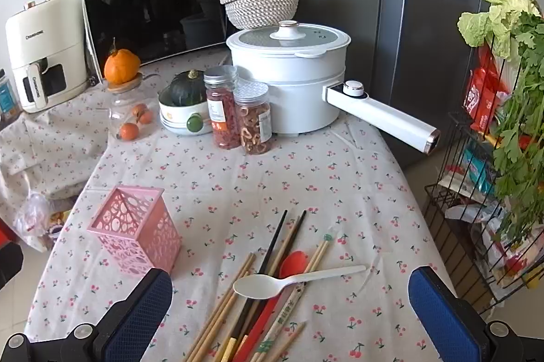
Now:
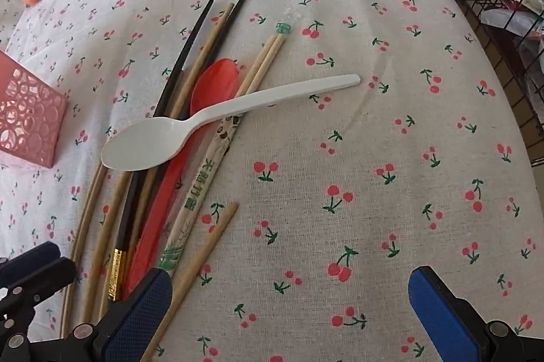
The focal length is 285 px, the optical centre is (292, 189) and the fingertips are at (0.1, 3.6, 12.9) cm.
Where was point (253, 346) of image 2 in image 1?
out of view
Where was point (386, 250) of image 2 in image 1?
[378, 345]
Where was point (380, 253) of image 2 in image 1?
[375, 346]
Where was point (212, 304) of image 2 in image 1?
out of view
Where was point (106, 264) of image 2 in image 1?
[223, 345]
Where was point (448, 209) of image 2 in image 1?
[408, 326]
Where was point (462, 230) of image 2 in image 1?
[416, 335]
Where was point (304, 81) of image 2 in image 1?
[338, 268]
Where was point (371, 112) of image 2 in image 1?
[370, 284]
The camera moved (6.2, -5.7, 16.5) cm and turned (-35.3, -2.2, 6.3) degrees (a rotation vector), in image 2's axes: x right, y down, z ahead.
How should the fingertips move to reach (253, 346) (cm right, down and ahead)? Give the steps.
Match in image 1: out of view, so can't triangulate
Depth ≈ 13.7 cm
Right of the camera ≈ -2.1 cm
Down from the camera ≈ 8.6 cm
From the fingertips = (right, down, depth) - fingertips = (-2.1, 8.6, 13.7) - (0.1, 3.6, 12.9) = (-2.2, 5.0, 0.8) cm
Between the fingers? no
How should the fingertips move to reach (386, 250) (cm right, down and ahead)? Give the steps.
Match in image 1: (378, 345)
Lens distortion: too large to triangulate
Depth ≈ 14.1 cm
Right of the camera ≈ 5.0 cm
Down from the camera ≈ 3.2 cm
From the fingertips = (right, down, depth) - fingertips = (5.0, 3.2, 14.1) - (0.1, 3.6, 12.9) = (4.9, -0.4, 1.2) cm
Between the fingers? maybe
